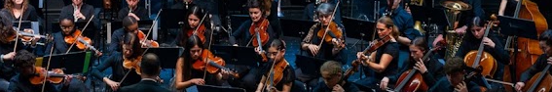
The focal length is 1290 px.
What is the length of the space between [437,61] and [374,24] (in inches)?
34.4

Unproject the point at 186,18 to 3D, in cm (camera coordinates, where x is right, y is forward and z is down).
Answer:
(-81, 1162, -25)

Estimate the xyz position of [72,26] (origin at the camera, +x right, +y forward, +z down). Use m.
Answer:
(-1.80, 11.35, -0.17)

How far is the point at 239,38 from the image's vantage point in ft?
39.2

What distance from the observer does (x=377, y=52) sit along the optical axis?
10534mm

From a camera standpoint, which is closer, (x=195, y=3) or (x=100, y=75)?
(x=100, y=75)

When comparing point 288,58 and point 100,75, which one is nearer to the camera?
point 100,75

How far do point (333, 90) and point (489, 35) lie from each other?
8.25ft

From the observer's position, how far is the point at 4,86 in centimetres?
1050

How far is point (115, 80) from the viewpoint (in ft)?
34.1

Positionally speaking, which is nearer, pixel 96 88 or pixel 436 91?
pixel 436 91

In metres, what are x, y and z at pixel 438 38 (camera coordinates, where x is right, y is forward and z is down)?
(1.46, 11.73, -0.07)

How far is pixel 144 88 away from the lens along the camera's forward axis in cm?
798

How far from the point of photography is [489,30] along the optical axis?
11.0m

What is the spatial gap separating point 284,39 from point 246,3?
6.04 ft

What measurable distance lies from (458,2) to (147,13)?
3.04 meters

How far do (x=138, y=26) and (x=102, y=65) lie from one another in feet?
6.80

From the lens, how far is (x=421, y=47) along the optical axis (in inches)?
384

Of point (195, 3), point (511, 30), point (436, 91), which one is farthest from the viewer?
point (195, 3)

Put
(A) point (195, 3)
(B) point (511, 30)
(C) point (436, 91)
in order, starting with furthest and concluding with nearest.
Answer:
(A) point (195, 3) > (B) point (511, 30) > (C) point (436, 91)

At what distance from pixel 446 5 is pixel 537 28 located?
55.2 inches

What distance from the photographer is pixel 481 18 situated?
460 inches

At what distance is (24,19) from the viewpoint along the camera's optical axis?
40.0 feet
